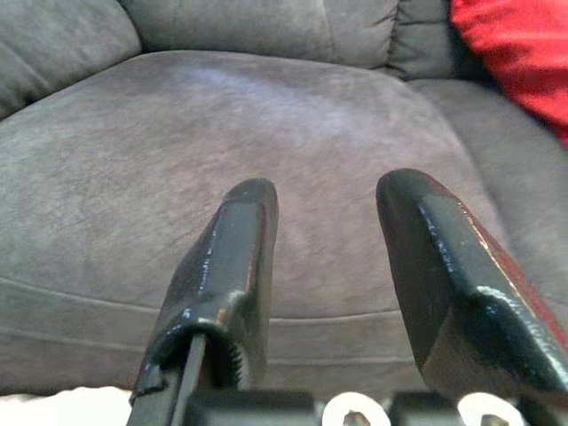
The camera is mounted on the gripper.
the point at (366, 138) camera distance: 13.8 inches
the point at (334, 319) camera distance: 10.4 inches
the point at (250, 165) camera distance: 11.8 inches
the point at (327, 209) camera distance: 11.2 inches
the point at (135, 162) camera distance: 11.6 inches
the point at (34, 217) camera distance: 10.3 inches
